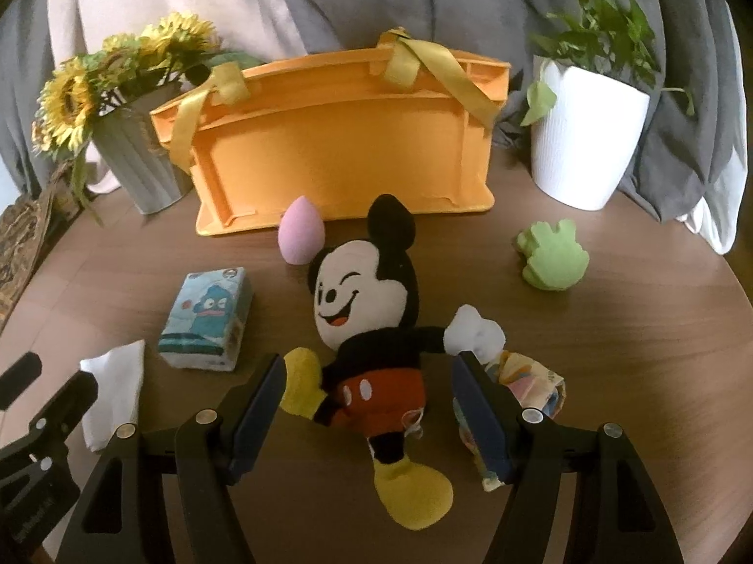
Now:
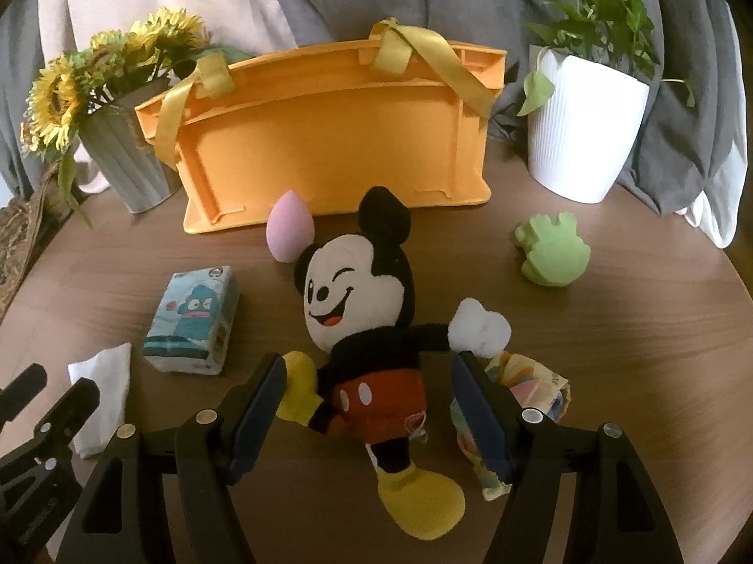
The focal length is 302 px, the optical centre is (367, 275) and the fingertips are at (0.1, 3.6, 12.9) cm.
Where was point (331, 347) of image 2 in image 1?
[338, 345]
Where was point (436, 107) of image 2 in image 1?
[443, 118]
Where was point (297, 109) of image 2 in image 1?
[310, 118]
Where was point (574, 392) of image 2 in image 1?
[570, 389]
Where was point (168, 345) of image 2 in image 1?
[184, 342]
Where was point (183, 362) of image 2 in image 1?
[198, 359]
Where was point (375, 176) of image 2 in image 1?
[383, 183]
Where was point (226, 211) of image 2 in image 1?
[239, 214]
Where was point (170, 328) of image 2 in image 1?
[185, 326]
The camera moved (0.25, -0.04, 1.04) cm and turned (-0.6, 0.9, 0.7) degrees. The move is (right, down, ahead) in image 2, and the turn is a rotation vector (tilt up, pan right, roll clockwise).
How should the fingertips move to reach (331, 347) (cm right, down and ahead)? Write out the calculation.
Same point in image 1: (338, 345)
Lens distortion: small
Without the rotation = (338, 345) rotated by (0.6, -0.9, -0.7) degrees = (334, 342)
Disparity in y = 342 - 347 = -5 px, too small to triangulate
Depth by eye: about 13.5 cm
Right of the camera = (x - centre x) * depth / focal length = (331 - 367) * 13.5 / 302 = -1.6 cm
Down from the camera = (y - centre y) * depth / focal length = (347 - 275) * 13.5 / 302 = 3.2 cm
From the fingertips = (right, down, depth) - fingertips = (-1.6, 3.2, 13.5) - (0.1, 3.6, 12.9) = (-1.7, -0.4, 0.6) cm
Between the fingers? maybe
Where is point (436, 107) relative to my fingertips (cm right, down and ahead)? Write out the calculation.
Same point in image 1: (443, 118)
Lens distortion: too large to triangulate
Depth by eye: about 19.2 cm
Right of the camera: about 5.0 cm
Down from the camera: about -12.3 cm
From the fingertips = (right, down, depth) - fingertips = (5.0, -12.3, 19.2) - (0.1, 3.6, 12.9) = (4.9, -15.9, 6.3) cm
Between the fingers? no
